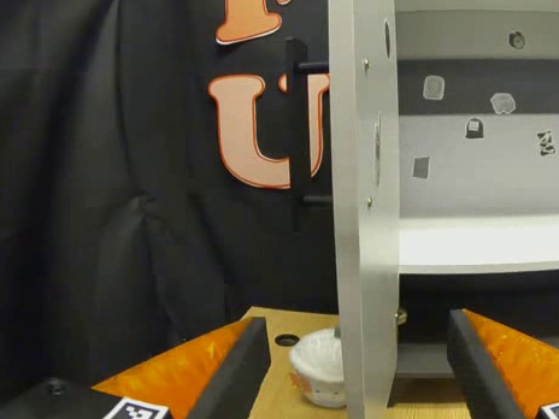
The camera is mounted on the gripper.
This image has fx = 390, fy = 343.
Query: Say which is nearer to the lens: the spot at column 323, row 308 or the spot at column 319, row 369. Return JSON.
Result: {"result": "spot at column 319, row 369"}
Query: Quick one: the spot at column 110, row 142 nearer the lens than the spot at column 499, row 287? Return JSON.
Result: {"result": false}
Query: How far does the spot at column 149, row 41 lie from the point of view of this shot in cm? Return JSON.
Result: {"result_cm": 96.1}
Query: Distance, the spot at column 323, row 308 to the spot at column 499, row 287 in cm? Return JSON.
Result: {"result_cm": 52.2}
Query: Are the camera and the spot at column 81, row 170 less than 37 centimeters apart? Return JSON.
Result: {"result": false}
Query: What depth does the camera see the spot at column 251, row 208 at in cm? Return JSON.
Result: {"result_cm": 101.8}
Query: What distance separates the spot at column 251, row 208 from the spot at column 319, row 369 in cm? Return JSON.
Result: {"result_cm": 55.7}
